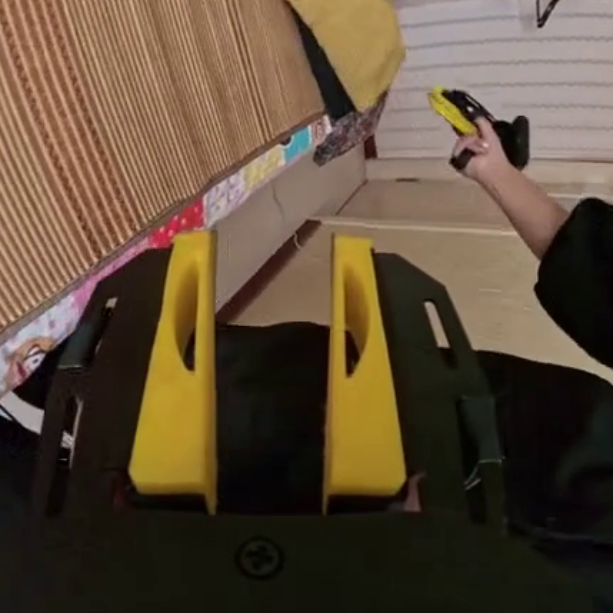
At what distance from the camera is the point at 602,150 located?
76.47 inches

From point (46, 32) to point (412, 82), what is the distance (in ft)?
7.778

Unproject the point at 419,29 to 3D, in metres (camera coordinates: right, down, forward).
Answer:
(0.694, -1.585, 1.929)

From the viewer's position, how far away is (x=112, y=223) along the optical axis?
41.8 centimetres

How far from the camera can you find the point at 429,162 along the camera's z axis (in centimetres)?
242.6

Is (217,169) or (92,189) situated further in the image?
(217,169)

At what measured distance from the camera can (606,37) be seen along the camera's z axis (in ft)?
4.996

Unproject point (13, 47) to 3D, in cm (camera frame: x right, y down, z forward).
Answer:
(-27.8, -23.5, 26.1)

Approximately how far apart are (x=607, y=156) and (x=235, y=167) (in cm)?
248.2

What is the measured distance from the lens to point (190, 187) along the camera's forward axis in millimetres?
514

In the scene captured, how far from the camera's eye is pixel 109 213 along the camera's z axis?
1.350 ft

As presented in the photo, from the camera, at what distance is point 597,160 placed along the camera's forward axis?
198.9 centimetres

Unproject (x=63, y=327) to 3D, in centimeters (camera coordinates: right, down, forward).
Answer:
(-23.9, 2.8, 35.5)

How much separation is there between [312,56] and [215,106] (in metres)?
0.298

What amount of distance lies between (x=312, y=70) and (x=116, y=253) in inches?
21.57

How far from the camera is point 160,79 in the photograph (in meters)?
0.425

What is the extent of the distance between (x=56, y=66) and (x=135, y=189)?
0.171 metres

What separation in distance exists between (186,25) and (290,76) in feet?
0.870

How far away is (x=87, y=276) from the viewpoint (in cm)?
39.5
